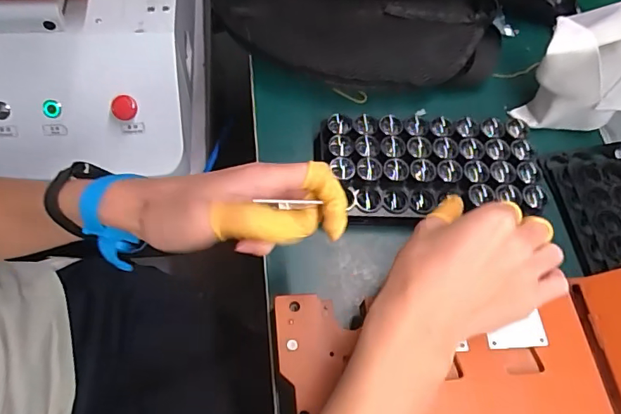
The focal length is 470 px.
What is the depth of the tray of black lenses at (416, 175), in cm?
42.8
